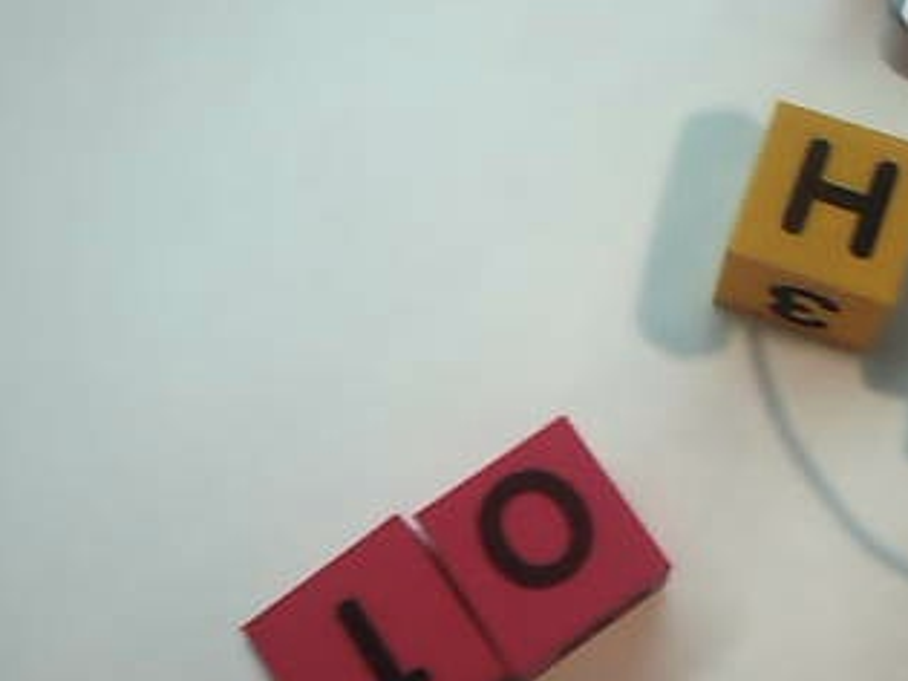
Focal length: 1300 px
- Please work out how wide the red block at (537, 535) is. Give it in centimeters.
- 4.9 cm
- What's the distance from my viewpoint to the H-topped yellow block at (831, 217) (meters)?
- 0.382 m
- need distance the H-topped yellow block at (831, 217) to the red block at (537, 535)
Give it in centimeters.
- 12.5 cm
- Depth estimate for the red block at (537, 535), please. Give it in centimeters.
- 35.2 cm
